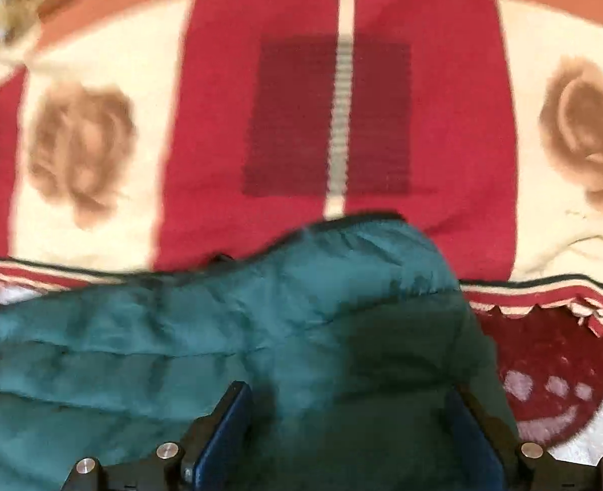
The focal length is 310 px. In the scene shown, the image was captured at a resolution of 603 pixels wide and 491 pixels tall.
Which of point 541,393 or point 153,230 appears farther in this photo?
point 153,230

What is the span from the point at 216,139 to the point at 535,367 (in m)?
0.299

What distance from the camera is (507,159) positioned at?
0.191 metres

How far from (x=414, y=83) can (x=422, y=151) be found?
57 mm

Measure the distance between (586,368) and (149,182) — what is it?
0.387 meters

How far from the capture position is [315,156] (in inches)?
8.60

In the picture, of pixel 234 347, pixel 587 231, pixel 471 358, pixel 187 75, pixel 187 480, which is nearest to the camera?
pixel 187 480

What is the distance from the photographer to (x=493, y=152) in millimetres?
194

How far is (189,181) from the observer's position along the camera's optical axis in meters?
0.233

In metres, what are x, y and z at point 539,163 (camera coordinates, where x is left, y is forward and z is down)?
(-0.177, 0.183, -0.074)

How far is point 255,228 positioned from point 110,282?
15.0 cm

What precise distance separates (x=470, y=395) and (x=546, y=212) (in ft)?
0.589

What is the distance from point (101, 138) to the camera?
24.7 cm

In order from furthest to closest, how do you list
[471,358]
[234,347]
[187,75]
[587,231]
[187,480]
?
[187,75] > [587,231] > [234,347] > [471,358] > [187,480]

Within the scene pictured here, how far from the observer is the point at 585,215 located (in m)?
0.171

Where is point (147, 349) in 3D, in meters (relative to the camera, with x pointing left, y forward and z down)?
(0.086, 0.149, 0.052)

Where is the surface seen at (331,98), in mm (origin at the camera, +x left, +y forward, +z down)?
(-19, 216, -112)

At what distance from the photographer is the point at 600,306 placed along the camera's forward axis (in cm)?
15.5

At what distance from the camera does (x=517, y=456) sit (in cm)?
5.3

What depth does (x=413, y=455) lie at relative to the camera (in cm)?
8.1

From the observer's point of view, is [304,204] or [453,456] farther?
[304,204]

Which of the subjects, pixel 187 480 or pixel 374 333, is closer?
pixel 187 480
